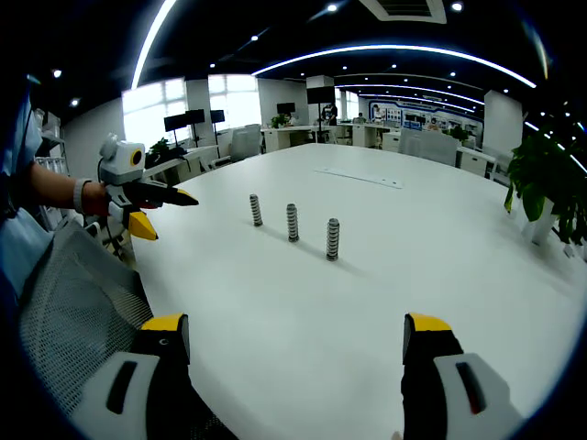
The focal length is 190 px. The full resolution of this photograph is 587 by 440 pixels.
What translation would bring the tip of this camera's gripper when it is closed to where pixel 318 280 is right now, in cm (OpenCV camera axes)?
(2.2, 0.5, 10.3)

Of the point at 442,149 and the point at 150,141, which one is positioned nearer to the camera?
the point at 442,149

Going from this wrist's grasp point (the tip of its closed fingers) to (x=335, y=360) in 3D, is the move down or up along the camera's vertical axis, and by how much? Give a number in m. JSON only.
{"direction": "down", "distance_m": 0.059}

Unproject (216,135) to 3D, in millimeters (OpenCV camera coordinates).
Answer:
(-2066, -2328, 4269)

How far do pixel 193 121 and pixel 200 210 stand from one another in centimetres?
447.7

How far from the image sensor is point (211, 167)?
7.473 ft

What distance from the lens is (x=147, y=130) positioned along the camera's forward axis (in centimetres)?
296.2

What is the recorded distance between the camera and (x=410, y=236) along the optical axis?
0.939 feet

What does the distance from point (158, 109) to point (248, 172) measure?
4.54 m

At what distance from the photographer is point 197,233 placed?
34.1 cm

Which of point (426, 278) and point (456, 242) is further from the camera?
point (456, 242)

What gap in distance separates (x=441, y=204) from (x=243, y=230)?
459mm

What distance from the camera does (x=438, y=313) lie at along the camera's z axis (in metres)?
0.16

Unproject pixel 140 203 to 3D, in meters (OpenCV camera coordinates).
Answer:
(-0.277, -0.038, 0.257)

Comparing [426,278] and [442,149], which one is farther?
[442,149]

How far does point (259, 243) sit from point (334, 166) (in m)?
0.49

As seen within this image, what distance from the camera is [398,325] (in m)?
0.16

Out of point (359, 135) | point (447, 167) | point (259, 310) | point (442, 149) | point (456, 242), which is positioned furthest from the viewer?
point (359, 135)

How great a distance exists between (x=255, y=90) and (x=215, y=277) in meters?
6.13

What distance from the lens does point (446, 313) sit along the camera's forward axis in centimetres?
15.5

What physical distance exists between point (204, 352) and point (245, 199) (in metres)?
0.37

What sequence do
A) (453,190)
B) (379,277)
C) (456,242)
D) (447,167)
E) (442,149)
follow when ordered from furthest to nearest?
(442,149)
(447,167)
(453,190)
(456,242)
(379,277)

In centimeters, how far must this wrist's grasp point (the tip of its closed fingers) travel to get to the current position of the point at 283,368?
6.7

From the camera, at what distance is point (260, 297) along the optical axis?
210 mm

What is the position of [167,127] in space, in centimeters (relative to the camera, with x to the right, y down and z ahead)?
(-276.4, -208.2, 302.6)

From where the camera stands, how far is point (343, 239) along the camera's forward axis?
29.6 cm

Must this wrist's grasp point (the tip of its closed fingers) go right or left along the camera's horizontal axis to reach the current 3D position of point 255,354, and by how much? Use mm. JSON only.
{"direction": "left", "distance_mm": 43}
